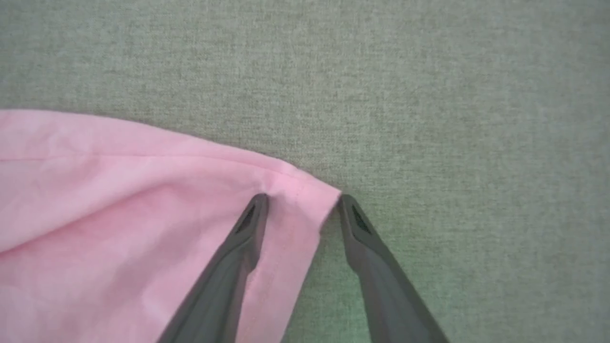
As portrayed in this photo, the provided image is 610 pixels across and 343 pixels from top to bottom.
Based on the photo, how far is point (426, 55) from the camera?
4.23 inches

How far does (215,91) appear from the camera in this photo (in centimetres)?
10.2

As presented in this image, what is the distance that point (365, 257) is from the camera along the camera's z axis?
0.242 ft

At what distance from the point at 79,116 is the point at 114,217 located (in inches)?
1.81

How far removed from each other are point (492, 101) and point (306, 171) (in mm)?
93

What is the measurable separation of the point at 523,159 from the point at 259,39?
0.13 m

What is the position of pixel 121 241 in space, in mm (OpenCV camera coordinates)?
(-73, 29, 93)

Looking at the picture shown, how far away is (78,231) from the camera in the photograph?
94mm

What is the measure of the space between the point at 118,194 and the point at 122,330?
5.6 centimetres

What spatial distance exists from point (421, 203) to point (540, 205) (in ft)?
0.19

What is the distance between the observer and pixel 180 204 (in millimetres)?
95

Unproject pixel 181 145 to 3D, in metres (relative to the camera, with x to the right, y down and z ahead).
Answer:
(-0.050, -0.010, 0.096)

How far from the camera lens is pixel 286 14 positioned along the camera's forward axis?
10.8 centimetres

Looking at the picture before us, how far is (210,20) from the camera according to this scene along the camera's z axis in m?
0.11

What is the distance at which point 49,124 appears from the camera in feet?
0.31

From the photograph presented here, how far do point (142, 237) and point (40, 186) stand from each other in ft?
0.16

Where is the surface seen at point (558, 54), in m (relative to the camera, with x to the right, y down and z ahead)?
(0.130, -0.059, 0.111)

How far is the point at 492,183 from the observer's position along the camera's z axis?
10.3 cm
